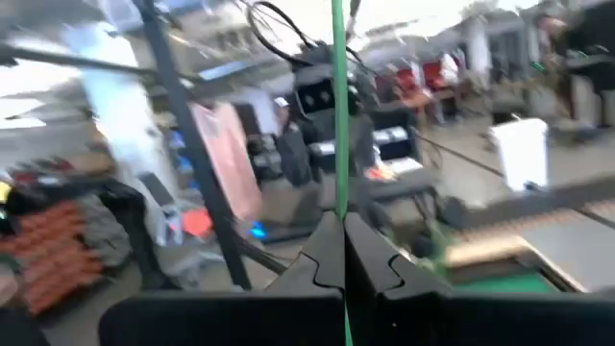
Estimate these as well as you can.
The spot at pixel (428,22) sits 472 centimetres from the camera.
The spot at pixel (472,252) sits 85 centimetres from the camera.
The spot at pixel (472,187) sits 365 centimetres from the camera.
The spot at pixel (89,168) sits 372 centimetres from the camera.
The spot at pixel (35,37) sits 328 centimetres from the camera.
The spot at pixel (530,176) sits 327 centimetres from the camera.
